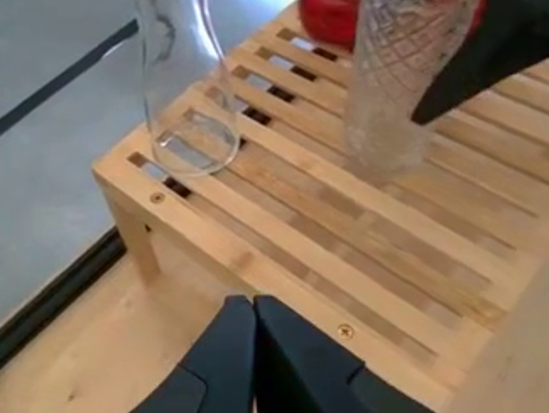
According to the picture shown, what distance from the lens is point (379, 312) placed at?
294 mm

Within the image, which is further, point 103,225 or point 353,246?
point 103,225

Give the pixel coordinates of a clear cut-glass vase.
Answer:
(401, 49)

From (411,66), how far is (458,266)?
0.109 meters

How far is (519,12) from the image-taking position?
270mm

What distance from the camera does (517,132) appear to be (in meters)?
0.369

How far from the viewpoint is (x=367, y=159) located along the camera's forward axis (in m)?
0.353

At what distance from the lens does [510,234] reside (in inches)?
12.70

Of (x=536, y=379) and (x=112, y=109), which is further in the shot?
(x=112, y=109)

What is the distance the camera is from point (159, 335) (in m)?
0.460

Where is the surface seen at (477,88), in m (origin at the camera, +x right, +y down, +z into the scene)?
(0.101, -0.059, 0.294)

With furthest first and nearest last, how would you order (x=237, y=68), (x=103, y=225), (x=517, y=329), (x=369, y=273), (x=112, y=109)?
(x=112, y=109)
(x=103, y=225)
(x=517, y=329)
(x=237, y=68)
(x=369, y=273)

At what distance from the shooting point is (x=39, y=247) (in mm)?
1491

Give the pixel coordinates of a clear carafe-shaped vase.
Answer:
[166, 49]

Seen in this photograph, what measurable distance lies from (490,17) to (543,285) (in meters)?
0.294

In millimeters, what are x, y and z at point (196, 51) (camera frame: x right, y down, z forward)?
(-44, -86, 305)

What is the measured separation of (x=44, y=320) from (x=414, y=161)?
0.334 metres

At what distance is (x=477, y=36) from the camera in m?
0.282

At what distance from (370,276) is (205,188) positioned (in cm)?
11.4
